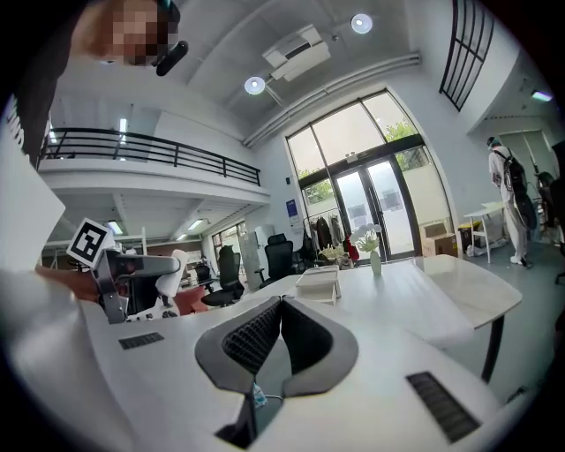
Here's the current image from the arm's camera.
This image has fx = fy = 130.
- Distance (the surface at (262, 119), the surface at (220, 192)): 3.42 metres
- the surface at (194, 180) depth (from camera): 2.54 metres
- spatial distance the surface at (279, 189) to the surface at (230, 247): 2.60 metres
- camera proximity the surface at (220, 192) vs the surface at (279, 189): the surface at (220, 192)
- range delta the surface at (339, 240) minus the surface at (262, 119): -1.24 metres
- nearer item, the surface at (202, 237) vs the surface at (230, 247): the surface at (230, 247)
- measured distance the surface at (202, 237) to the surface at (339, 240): 6.37 metres
